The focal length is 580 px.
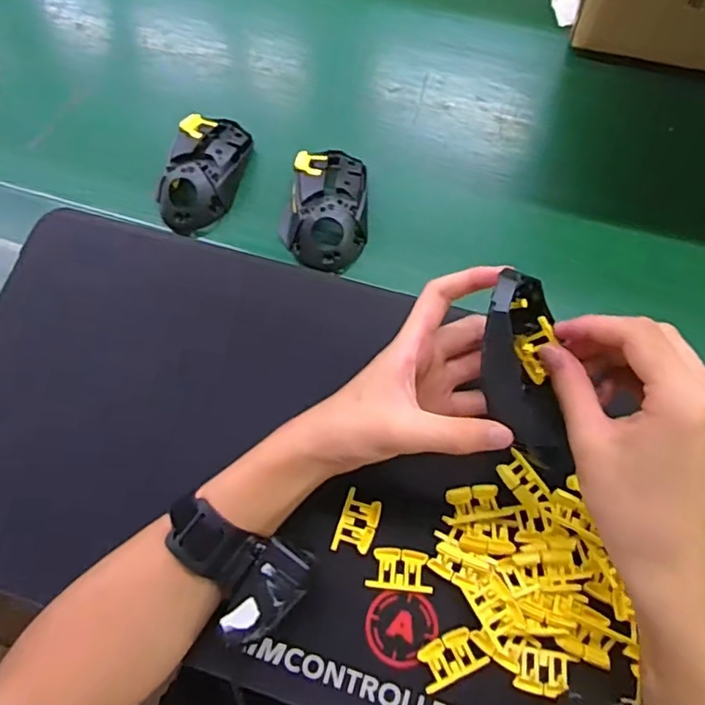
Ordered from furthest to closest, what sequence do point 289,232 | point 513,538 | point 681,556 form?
point 289,232
point 513,538
point 681,556

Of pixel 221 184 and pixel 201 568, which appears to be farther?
pixel 221 184

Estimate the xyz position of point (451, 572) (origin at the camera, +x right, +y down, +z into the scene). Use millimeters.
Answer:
(66, 147, 387)

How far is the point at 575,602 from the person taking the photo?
376 millimetres

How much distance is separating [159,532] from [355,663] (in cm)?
15.5

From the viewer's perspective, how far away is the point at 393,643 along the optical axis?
385mm

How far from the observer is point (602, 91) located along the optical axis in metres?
0.581

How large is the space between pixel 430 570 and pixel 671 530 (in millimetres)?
162

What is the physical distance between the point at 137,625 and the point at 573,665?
274mm

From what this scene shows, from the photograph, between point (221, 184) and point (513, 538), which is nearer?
point (513, 538)

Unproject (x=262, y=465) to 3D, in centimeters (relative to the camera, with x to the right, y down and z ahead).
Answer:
(-5.6, 7.0, 35.7)

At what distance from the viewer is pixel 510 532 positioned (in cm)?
39.7

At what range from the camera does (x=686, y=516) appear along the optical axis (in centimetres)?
27.9

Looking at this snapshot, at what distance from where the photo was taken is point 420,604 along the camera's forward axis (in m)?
0.391

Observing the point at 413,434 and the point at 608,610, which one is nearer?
the point at 413,434

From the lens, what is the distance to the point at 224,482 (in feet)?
1.186

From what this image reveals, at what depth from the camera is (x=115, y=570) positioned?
354 millimetres

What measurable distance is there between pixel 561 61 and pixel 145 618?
607mm

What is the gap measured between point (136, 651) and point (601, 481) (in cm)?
28.3

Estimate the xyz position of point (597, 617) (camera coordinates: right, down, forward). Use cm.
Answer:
(15.8, 17.1, 37.3)

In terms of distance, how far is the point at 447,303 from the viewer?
1.170ft

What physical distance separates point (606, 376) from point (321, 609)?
9.53 inches

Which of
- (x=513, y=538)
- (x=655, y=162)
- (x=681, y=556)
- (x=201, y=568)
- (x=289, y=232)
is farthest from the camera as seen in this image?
(x=655, y=162)
